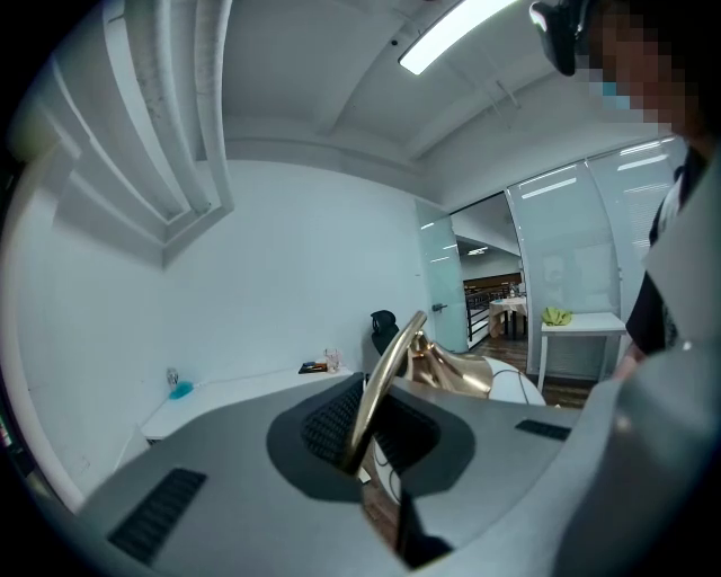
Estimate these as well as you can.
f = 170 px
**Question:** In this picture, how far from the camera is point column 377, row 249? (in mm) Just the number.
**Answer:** 1640

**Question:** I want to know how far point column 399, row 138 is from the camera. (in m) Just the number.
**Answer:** 2.046

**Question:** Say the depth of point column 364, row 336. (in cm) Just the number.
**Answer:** 149.2

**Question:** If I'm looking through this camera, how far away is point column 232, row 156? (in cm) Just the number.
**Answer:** 110.5

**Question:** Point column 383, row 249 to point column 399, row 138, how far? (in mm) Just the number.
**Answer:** 1960

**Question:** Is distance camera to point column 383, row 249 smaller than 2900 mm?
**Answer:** Yep

